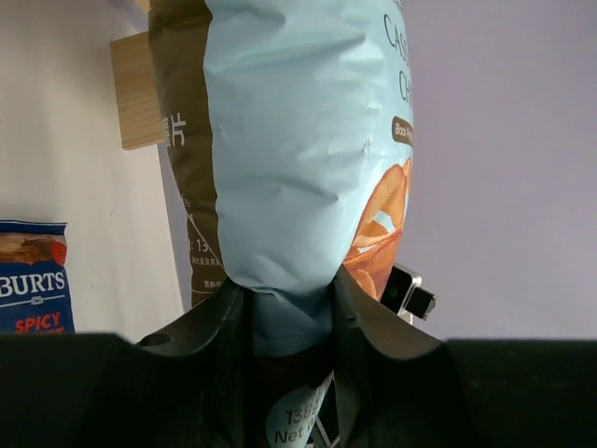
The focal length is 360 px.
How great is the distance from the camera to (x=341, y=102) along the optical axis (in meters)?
0.114

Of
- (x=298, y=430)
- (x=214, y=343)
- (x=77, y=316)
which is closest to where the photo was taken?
(x=214, y=343)

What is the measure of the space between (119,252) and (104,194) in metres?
0.089

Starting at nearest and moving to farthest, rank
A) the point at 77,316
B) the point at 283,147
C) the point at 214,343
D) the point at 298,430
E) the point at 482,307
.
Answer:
the point at 214,343 → the point at 283,147 → the point at 298,430 → the point at 77,316 → the point at 482,307

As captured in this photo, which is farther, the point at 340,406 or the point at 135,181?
the point at 135,181

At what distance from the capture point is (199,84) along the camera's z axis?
112mm

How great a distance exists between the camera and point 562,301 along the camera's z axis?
678 mm

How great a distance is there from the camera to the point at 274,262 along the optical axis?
11.3cm

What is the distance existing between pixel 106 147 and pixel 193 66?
1.745ft

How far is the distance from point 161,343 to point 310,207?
58 mm

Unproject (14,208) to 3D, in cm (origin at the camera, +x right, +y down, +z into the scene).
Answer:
(-30.4, -2.0, 38.2)

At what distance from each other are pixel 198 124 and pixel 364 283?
0.085 meters

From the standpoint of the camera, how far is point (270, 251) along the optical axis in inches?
4.45

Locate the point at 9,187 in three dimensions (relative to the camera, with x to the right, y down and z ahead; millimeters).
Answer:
(-309, -43, 382)

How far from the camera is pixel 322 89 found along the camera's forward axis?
0.364 ft

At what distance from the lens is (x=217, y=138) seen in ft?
0.370

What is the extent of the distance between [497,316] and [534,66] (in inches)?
19.40

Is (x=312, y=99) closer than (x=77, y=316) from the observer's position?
Yes

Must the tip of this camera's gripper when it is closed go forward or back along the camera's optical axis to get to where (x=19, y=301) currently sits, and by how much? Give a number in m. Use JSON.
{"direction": "forward", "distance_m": 0.189}

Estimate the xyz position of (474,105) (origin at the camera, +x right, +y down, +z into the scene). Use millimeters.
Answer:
(347, -243, 718)

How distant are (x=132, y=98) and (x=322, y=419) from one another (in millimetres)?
599

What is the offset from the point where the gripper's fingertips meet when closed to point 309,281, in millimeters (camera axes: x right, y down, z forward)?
(5, -2, -33)

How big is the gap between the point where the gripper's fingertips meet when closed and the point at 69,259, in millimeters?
409

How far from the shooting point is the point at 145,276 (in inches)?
23.69

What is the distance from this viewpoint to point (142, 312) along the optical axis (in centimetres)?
57.3

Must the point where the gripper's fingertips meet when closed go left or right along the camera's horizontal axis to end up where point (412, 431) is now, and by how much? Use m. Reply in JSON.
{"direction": "right", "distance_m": 0.020}

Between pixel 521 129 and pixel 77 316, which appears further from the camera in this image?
pixel 521 129
